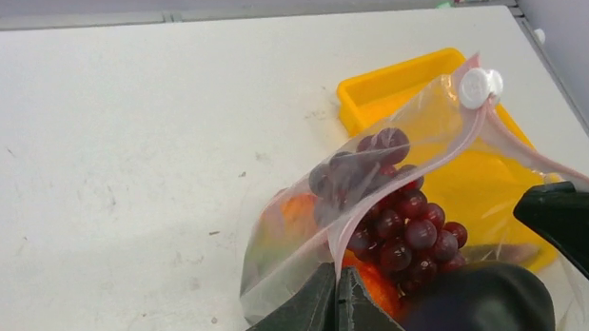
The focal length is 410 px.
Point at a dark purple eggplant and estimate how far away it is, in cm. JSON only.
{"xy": [482, 307], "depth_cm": 20.9}
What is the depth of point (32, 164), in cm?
49.3
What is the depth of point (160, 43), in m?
0.61
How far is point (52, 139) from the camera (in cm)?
51.1
